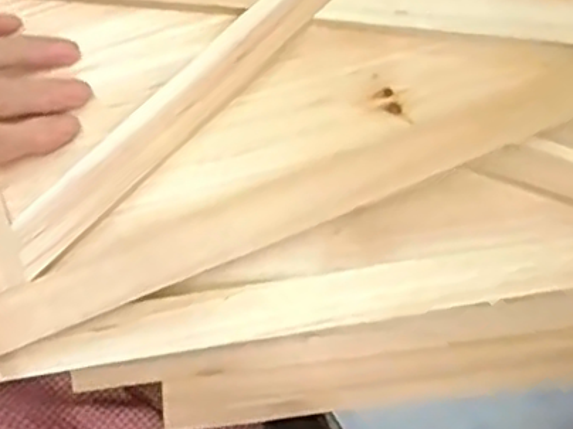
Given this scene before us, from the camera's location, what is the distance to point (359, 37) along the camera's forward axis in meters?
0.446

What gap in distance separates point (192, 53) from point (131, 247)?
10.8 cm

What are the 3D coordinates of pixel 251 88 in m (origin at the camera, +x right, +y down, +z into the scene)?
(-0.019, -0.066, 0.429)

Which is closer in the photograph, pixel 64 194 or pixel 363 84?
pixel 64 194

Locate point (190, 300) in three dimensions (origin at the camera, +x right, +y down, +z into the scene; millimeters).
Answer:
(-48, 42, 407)

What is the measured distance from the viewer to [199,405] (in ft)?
1.437

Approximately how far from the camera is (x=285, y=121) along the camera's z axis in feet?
1.407

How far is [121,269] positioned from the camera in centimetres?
39.0

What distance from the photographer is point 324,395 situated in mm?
452

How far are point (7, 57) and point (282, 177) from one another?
15.2 cm

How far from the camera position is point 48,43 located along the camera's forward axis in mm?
417

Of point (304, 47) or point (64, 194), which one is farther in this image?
point (304, 47)

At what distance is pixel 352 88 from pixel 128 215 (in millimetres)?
135

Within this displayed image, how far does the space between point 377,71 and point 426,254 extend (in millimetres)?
98

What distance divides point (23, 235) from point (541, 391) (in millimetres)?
286

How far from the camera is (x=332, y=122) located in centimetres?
43.3

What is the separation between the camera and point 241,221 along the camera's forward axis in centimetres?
40.4

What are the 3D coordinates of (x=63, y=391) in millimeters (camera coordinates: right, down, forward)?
(-142, 112, 522)

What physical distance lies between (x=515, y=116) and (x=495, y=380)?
5.50 inches

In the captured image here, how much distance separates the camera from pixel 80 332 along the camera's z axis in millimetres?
393

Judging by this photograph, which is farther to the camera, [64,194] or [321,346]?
[321,346]
